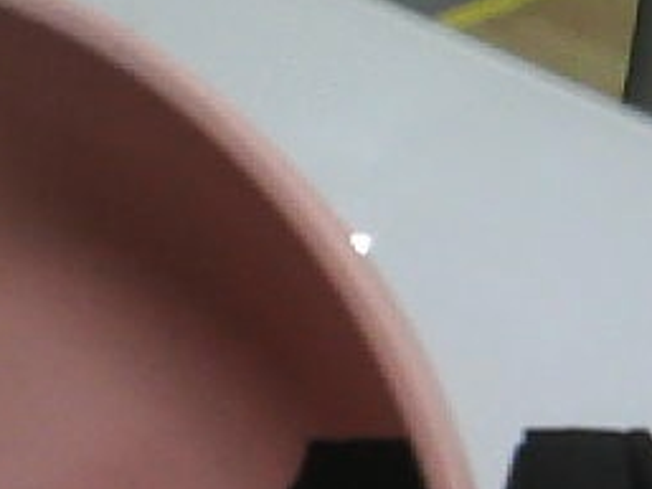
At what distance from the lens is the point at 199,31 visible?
0.747 metres

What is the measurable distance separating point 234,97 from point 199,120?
1.913 feet

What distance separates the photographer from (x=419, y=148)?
2.139 ft

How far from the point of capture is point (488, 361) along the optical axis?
0.508m

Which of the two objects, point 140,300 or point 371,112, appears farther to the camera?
point 371,112

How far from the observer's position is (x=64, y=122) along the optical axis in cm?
13.7

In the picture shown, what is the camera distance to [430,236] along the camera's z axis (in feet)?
1.912

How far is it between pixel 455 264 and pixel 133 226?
0.426m

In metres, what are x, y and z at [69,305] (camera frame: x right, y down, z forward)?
(-0.031, 0.007, 0.158)

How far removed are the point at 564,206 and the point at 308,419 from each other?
485mm

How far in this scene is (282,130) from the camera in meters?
0.658

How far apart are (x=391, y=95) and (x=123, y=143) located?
57.3 cm

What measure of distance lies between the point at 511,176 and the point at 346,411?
50.7cm

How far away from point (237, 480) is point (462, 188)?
47.8cm

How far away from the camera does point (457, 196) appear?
614 millimetres

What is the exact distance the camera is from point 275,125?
0.663 meters

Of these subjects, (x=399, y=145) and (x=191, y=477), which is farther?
(x=399, y=145)

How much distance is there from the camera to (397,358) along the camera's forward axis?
0.102m

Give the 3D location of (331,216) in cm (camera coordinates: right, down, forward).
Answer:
(0.0, -0.2, 10.5)

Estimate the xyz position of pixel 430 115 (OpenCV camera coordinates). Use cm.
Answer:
(5.7, -7.1, 68.2)
